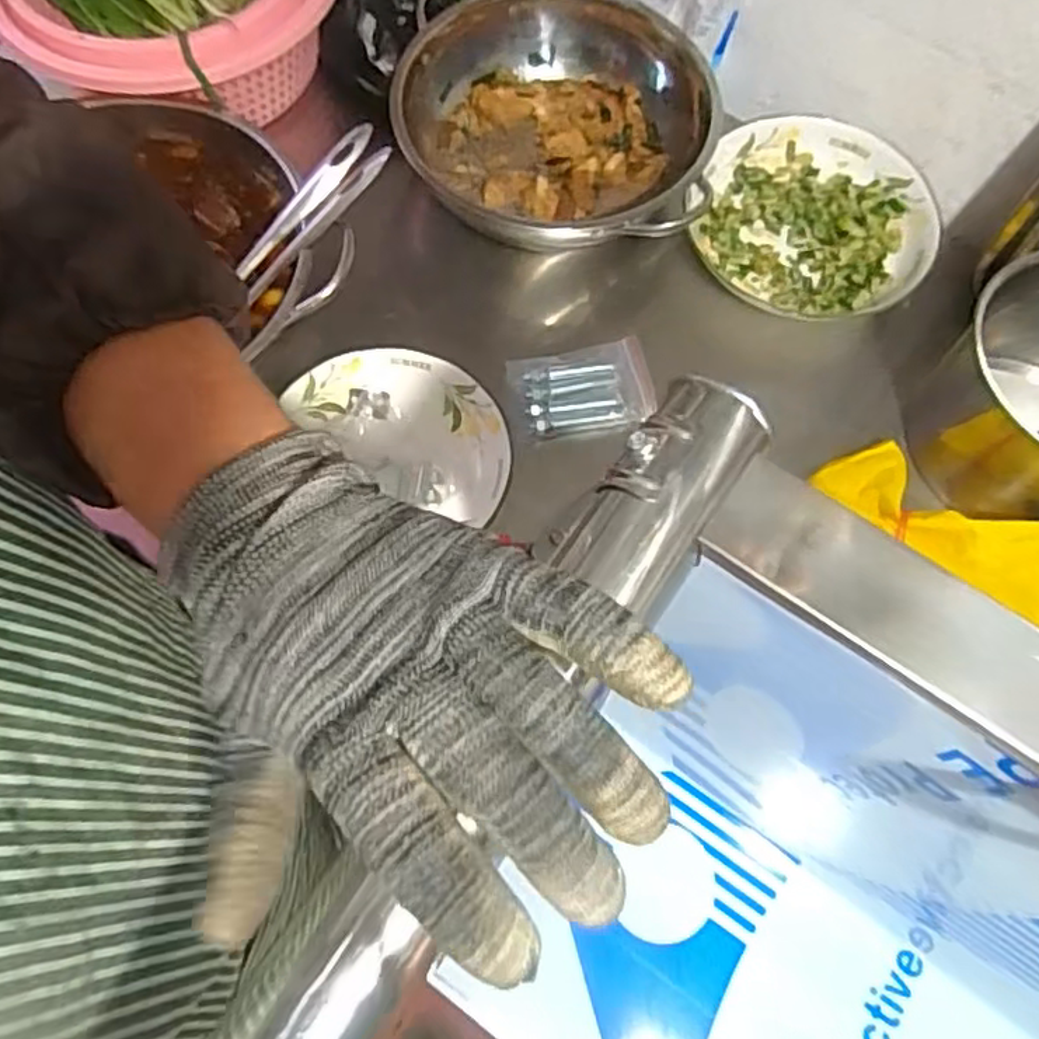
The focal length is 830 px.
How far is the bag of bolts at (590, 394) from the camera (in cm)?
63.6
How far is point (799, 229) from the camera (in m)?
0.678
